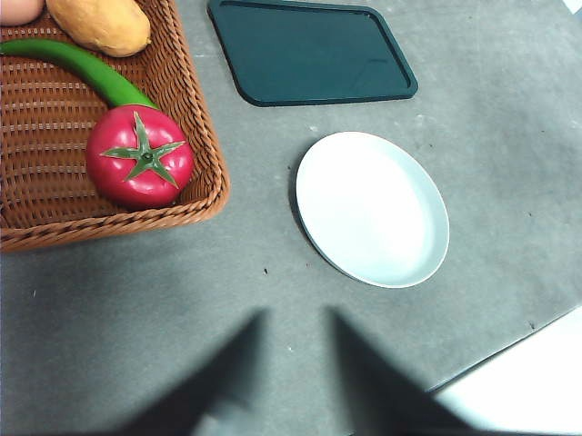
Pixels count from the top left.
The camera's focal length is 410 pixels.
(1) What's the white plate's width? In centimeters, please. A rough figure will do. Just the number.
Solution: 19
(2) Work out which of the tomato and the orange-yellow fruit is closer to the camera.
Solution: tomato
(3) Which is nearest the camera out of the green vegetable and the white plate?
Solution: green vegetable
